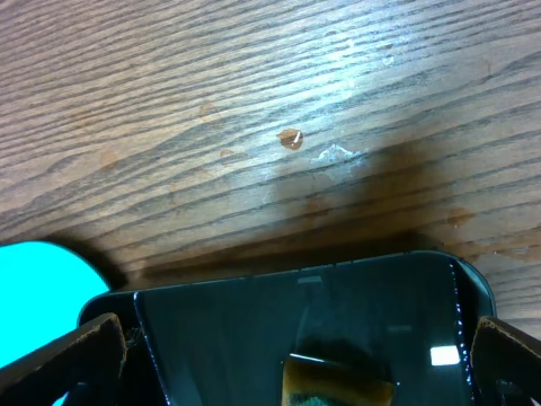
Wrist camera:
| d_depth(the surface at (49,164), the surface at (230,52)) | 4.3 cm |
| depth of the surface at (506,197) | 15.5 cm |
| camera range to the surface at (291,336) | 19.6 cm |
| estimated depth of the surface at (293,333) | 19.5 cm |
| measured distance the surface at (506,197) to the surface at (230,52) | 14.4 cm |
